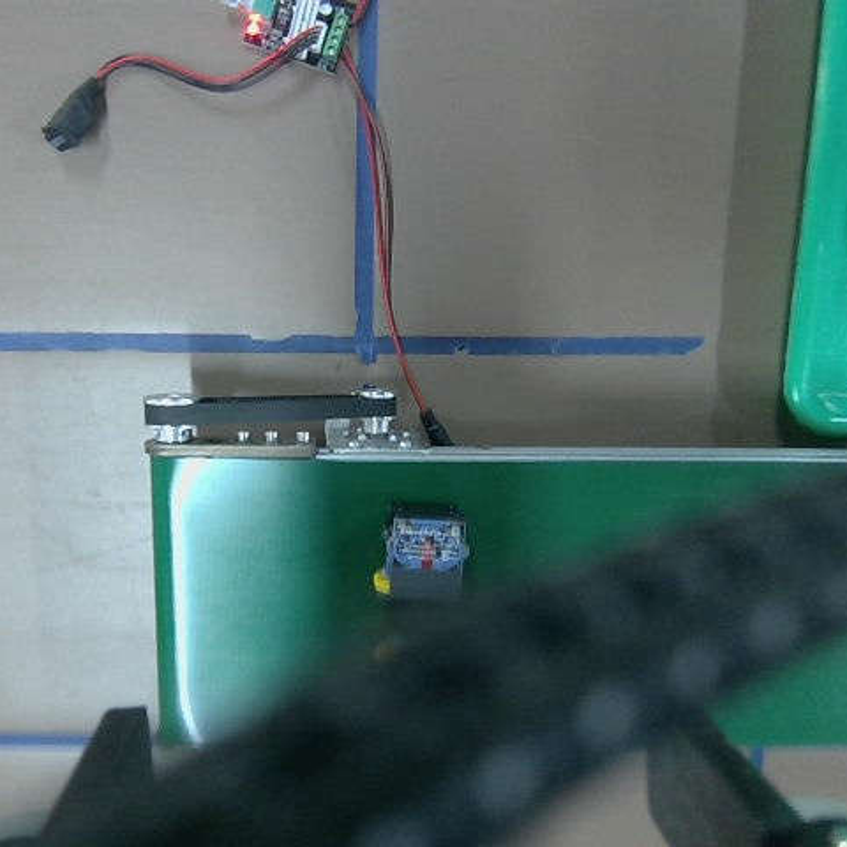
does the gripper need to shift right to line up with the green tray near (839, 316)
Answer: yes
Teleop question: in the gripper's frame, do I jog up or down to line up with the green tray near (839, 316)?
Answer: up
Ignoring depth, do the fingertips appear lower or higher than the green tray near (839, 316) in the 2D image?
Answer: lower
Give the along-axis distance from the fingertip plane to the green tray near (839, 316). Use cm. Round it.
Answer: approximately 30 centimeters
